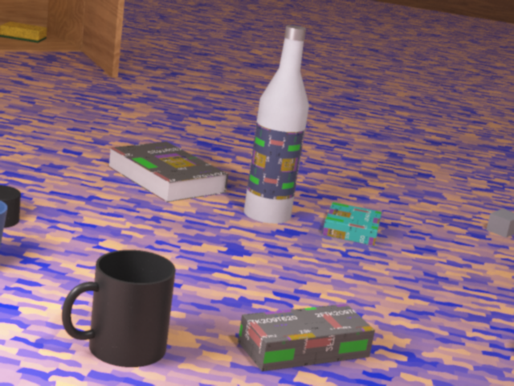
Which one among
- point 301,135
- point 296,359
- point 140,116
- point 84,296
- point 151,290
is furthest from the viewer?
point 140,116

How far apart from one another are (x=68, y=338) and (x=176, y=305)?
0.509 feet

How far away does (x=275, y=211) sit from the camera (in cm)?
137.8

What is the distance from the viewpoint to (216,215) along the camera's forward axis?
138.4 cm

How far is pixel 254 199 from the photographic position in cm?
138.0

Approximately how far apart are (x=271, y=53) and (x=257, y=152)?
1376mm

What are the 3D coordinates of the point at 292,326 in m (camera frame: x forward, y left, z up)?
(0.999, -0.040, -0.150)

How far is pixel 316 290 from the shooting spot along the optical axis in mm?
1180

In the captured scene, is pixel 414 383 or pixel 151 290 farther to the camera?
pixel 414 383

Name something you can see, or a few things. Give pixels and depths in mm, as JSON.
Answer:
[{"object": "mug", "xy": [126, 308], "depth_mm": 916}]

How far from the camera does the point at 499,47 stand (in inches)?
136.27

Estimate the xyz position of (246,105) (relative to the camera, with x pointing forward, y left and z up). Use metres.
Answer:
(2.051, 0.023, 0.202)

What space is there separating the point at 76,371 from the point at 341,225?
0.556 meters

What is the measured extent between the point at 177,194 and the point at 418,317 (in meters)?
0.460

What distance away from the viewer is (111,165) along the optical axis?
152.0 cm

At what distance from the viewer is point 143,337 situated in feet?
3.057

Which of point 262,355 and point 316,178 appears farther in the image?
point 316,178

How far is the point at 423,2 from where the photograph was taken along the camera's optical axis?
4.268m
